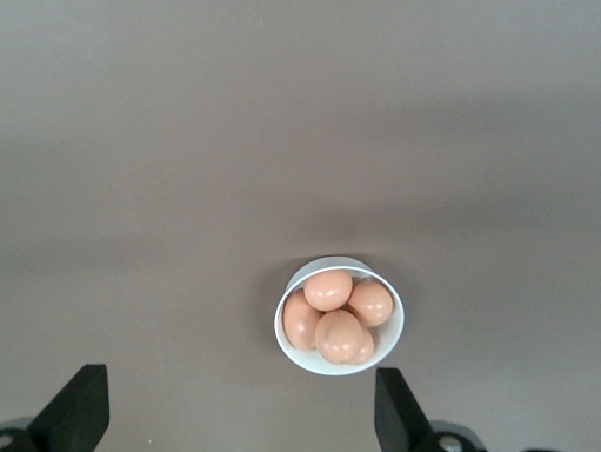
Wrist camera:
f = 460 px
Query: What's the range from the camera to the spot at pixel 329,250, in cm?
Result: Looks like 43.7cm.
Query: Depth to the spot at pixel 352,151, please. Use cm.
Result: It's 40.0cm away.
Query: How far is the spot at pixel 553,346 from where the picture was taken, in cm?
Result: Looks like 49.6cm.
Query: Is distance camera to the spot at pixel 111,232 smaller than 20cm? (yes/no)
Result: No
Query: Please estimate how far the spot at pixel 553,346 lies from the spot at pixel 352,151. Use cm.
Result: About 30.8cm, straight-line.
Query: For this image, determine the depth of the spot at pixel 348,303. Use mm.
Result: It's roughly 422mm from the lens.
